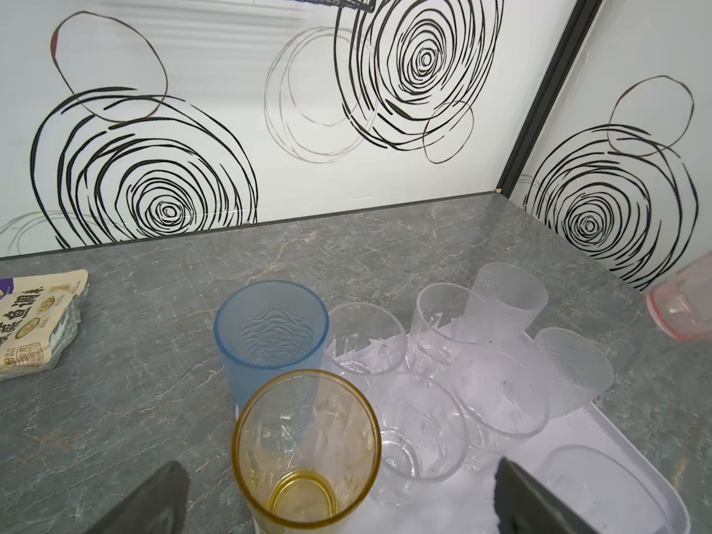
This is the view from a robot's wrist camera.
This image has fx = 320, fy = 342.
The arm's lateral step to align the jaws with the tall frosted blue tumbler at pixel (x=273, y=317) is 5.9cm to the left.
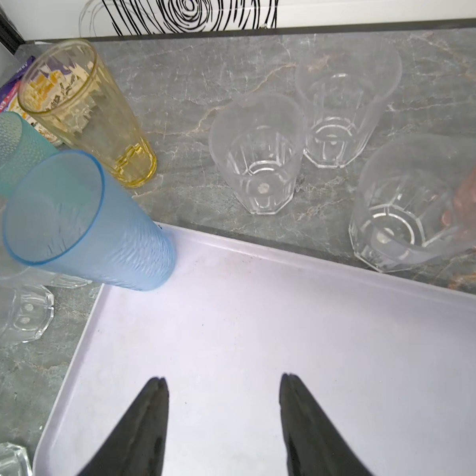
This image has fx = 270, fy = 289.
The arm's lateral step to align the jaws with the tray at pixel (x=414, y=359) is 15.7cm to the right.
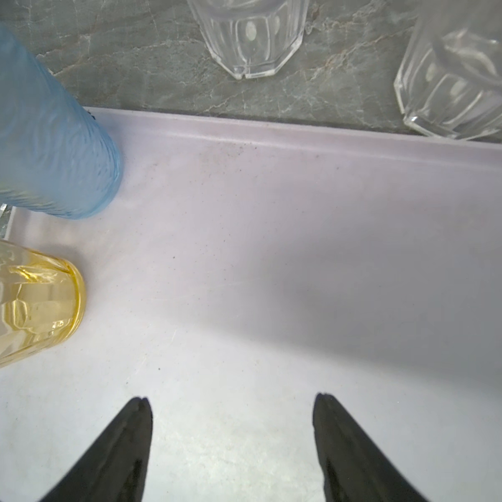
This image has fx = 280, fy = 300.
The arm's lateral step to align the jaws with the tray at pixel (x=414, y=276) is 10.2cm to the right.
